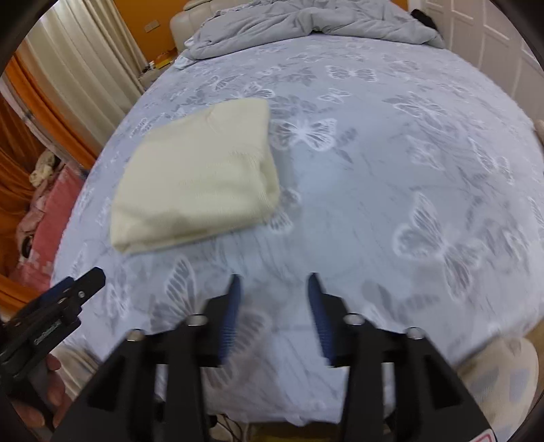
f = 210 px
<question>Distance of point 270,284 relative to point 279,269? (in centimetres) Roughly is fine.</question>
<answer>2 centimetres</answer>
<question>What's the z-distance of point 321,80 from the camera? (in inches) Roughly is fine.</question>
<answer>Depth: 15 inches.</answer>
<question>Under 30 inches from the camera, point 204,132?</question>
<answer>Yes</answer>
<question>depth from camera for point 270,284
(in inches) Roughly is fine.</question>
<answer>Maybe 8 inches.</answer>
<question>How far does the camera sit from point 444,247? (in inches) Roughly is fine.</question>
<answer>7 inches from the camera.</answer>
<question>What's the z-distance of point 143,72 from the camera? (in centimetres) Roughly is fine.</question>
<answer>130 centimetres or so.</answer>
